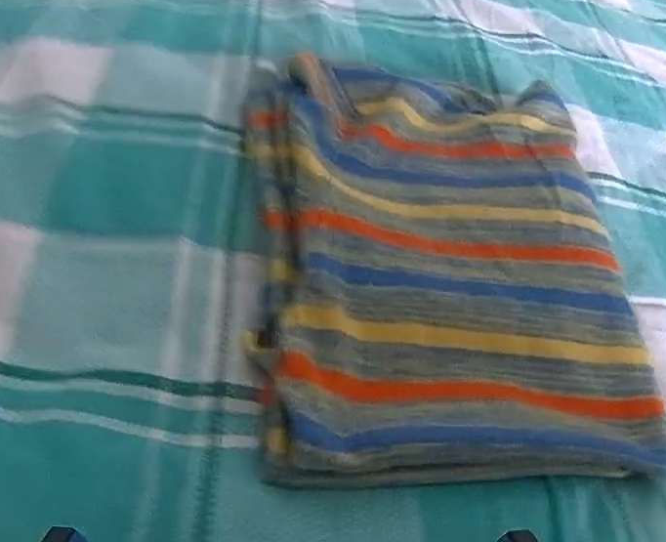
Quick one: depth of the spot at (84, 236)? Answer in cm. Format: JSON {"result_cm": 24.3}
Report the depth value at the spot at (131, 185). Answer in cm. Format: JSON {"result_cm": 26.8}
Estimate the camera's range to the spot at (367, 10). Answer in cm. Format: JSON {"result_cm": 42.8}
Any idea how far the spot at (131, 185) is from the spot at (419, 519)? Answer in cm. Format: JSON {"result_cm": 19.1}
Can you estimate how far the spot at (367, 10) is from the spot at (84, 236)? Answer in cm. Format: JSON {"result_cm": 29.1}
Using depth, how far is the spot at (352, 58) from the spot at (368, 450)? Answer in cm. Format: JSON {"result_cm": 26.8}
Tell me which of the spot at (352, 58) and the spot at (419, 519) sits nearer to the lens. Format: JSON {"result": "spot at (419, 519)"}
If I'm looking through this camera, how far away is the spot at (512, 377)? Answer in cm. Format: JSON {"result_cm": 22.6}
